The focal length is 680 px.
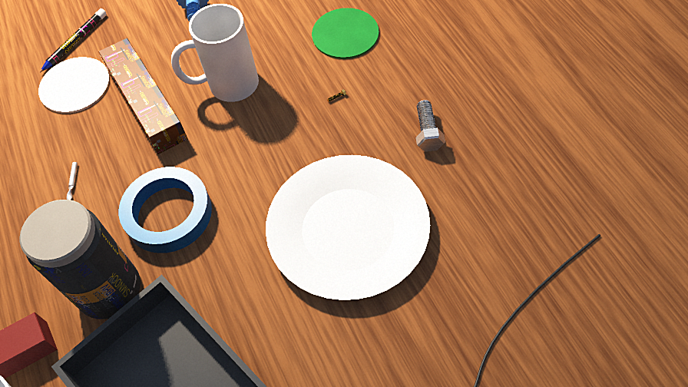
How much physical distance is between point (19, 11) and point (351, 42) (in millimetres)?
523

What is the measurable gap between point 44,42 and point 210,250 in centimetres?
45.5

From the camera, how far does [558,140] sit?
86.1cm

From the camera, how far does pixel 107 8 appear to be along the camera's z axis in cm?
103.9

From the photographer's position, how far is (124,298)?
756mm

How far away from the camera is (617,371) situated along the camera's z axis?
2.323 ft

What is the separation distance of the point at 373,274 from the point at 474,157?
209 mm

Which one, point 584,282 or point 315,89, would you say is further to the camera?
point 315,89

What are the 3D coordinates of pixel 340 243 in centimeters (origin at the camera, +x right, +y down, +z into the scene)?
(-0.4, 5.9, 80.1)

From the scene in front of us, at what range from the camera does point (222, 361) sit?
0.737 metres

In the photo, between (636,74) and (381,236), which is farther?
(636,74)

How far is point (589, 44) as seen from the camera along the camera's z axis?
37.02 inches

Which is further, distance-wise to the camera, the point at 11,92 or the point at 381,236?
the point at 11,92

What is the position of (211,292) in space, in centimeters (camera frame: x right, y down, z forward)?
(-15.3, 11.4, 78.4)

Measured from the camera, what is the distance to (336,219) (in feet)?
2.685

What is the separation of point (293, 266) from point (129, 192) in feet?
0.753

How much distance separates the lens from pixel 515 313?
74.5 centimetres

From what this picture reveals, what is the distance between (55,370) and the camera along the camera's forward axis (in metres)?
0.706

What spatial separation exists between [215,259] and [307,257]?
0.111 meters

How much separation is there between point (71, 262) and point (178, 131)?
0.267m

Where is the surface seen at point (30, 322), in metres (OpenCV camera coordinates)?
(-0.344, 0.142, 0.743)
